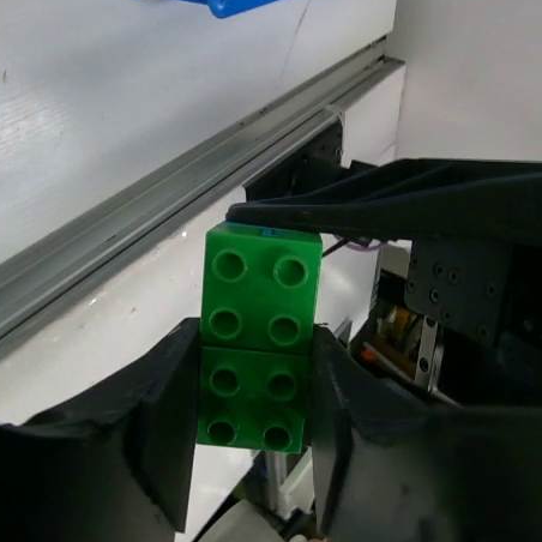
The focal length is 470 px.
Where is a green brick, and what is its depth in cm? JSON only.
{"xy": [263, 271], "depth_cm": 12.9}
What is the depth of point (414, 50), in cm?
70.2
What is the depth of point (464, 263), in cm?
16.7
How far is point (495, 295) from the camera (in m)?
0.15
